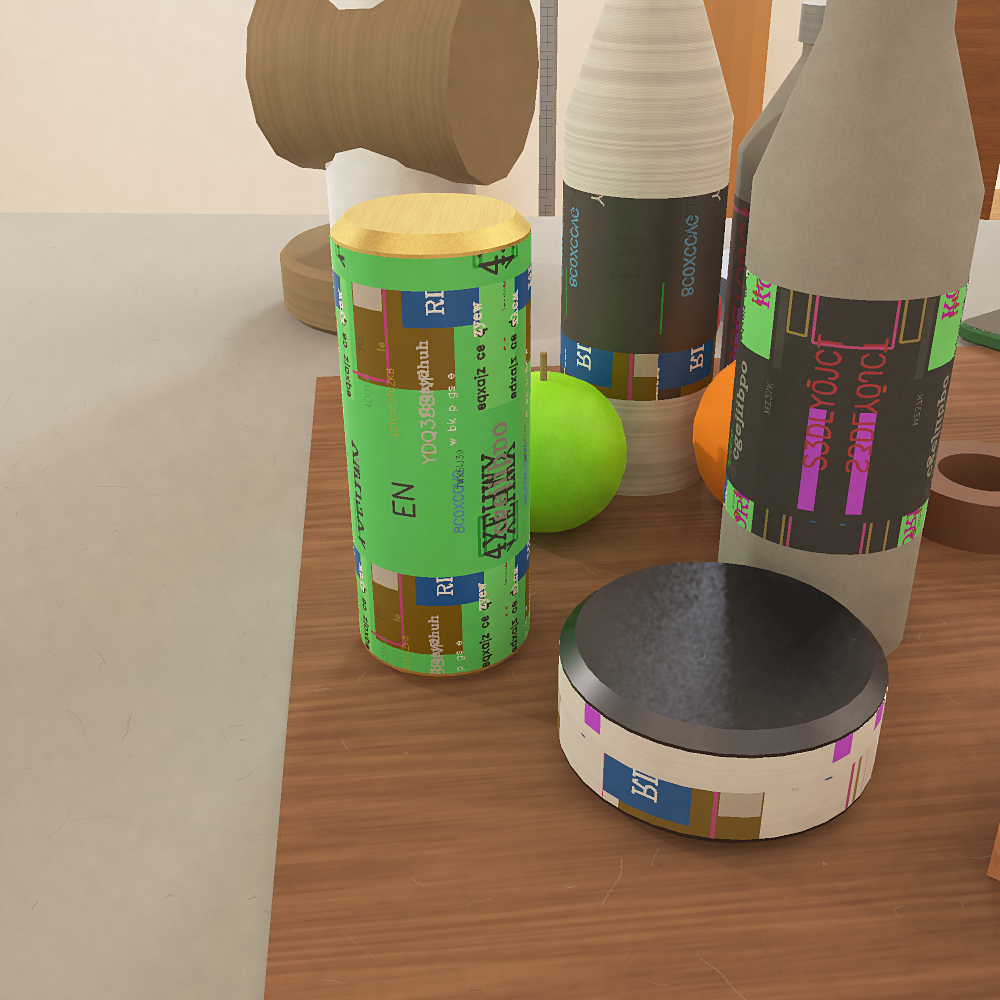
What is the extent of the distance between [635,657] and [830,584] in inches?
2.94

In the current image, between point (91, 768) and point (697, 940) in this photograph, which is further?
point (91, 768)

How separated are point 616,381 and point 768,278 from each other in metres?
0.125

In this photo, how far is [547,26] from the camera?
8.338 feet

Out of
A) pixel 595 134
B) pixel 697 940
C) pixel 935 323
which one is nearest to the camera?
pixel 697 940

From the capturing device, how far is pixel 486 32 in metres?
0.572

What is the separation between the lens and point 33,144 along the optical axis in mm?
3165

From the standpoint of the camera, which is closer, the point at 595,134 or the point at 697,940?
the point at 697,940

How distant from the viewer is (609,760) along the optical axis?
11.23 inches

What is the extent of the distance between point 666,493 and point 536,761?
167mm

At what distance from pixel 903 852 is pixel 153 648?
0.226 meters

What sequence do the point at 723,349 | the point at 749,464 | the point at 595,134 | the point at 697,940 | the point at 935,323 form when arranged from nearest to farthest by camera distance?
1. the point at 697,940
2. the point at 935,323
3. the point at 749,464
4. the point at 595,134
5. the point at 723,349

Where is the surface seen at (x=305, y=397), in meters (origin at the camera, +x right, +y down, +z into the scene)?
(-0.092, -0.048, 0.544)

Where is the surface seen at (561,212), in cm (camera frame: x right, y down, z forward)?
(21.4, -99.8, 401.5)

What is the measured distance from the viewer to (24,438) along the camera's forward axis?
1.658ft

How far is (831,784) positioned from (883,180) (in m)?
0.148

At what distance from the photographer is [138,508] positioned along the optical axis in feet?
1.464

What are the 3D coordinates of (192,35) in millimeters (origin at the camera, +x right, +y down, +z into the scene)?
(-861, -1300, 3237)

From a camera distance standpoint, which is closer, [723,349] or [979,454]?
[979,454]

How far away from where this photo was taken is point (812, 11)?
417mm

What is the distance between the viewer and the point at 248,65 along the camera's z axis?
590 millimetres

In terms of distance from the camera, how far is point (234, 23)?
10.745ft

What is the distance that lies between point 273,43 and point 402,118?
3.14 inches
